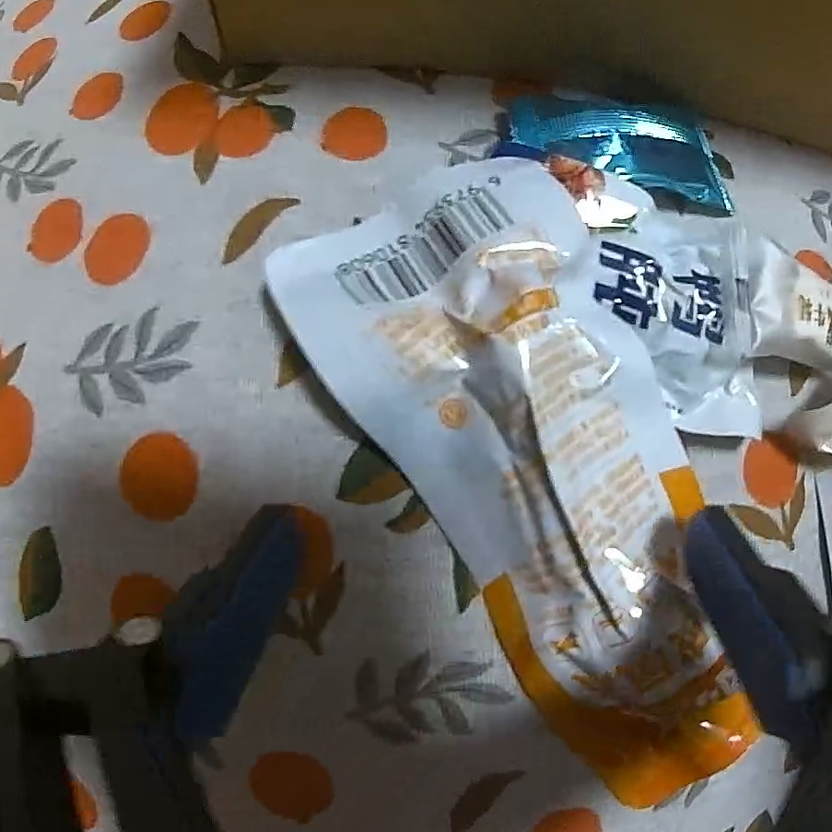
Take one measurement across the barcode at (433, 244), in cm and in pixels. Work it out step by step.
Actual size ≈ 4.0 cm
Edges: (352, 298), (499, 201)
Size in the image = √((499 - 352)² + (298 - 201)²) = 176 px
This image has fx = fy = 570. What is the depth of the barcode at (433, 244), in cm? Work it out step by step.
Depth = focal length × actual size / size in the image = 570 × 4.0 / 176 = 13.0 cm
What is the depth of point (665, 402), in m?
0.135
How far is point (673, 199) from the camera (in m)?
0.160
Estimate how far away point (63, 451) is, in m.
0.110
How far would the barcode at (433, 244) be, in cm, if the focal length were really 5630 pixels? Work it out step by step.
Depth = focal length × actual size / size in the image = 5630 × 4.0 / 176 = 128.0 cm
